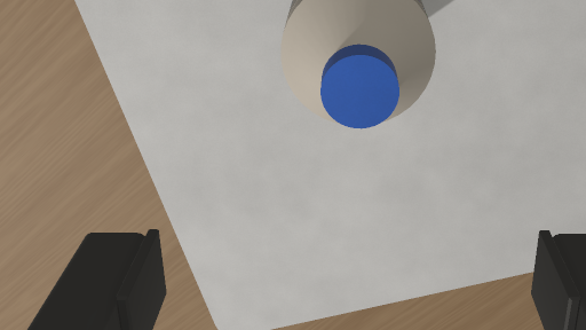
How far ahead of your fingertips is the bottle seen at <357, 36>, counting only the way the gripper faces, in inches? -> The bottle seen at <357, 36>: 5.3 in.
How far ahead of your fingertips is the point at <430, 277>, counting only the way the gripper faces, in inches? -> The point at <430, 277>: 10.3 in.
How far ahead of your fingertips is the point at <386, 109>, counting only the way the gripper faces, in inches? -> The point at <386, 109>: 4.5 in.
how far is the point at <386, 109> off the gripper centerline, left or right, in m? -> Maybe 0.014 m to the right.
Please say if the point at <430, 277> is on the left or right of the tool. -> The answer is right.
